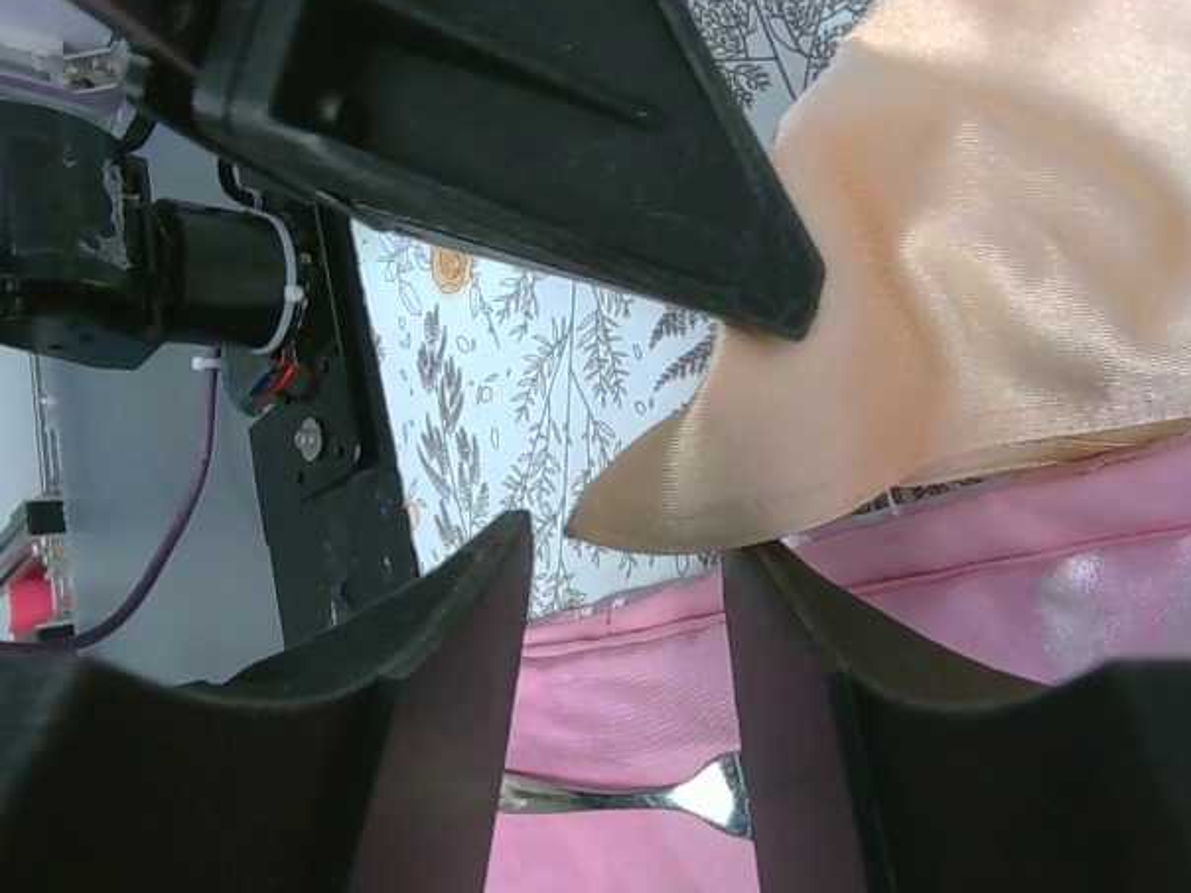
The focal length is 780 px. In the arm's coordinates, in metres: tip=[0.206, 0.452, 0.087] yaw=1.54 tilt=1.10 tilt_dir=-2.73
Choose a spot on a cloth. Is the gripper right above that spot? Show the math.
Cloth: at (1057, 572)
Going straight down, the gripper lands at: (773, 517)
Error right in the image ≈ 0.063 m
Error up in the image ≈ -0.008 m
Image right, in the arm's axes = (cos(yaw), sin(yaw)) = (cos(1.54), sin(1.54)) = (0.031, 1.000)
Image up, in the arm's axes = (-sin(yaw), cos(yaw)) = (-1.000, 0.031)
Move = error right · image right + error up · image up = 0.063 · (0.031, 1.000) + (-0.008) · (-1.000, 0.031) = (0.010, 0.063) m
New position = tip + move = (0.206, 0.452) + (0.010, 0.063) = (0.216, 0.515) m
Distance to move = √(0.010² + 0.063²) = 0.064 m
Lined up (within 0.02 m)? 0.064 ≥ 0.02, so no
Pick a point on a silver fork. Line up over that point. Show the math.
Silver fork: at (712, 795)
Going straight down, the gripper lands at: (773, 517)
Error right in the image ≈ -0.026 m
Error up in the image ≈ -0.077 m
Image right, in the arm's axes = (cos(yaw), sin(yaw)) = (cos(1.54), sin(1.54)) = (0.031, 1.000)
Image up, in the arm's axes = (-sin(yaw), cos(yaw)) = (-1.000, 0.031)
Move = error right · image right + error up · image up = -0.026 · (0.031, 1.000) + (-0.077) · (-1.000, 0.031) = (0.076, -0.028) m
New position = tip + move = (0.206, 0.452) + (0.076, -0.028) = (0.282, 0.424) m
Distance to move = √(0.076² + (-0.028)²) = 0.081 m
Lined up already (within 0.02 m)? 0.081 ≥ 0.02, so no
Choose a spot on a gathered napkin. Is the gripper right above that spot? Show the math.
Gathered napkin: at (1018, 162)
Going straight down, the gripper lands at: (773, 517)
Error right in the image ≈ 0.060 m
Error up in the image ≈ 0.073 m
Image right, in the arm's axes = (cos(yaw), sin(yaw)) = (cos(1.54), sin(1.54)) = (0.031, 1.000)
Image up, in the arm's axes = (-sin(yaw), cos(yaw)) = (-1.000, 0.031)
Move = error right · image right + error up · image up = 0.060 · (0.031, 1.000) + 0.073 · (-1.000, 0.031) = (-0.071, 0.062) m
New position = tip + move = (0.206, 0.452) + (-0.071, 0.062) = (0.135, 0.514) m
Distance to move = √((-0.071)² + 0.062²) = 0.094 m
Lined up (within 0.02 m)? 0.094 ≥ 0.02, so no
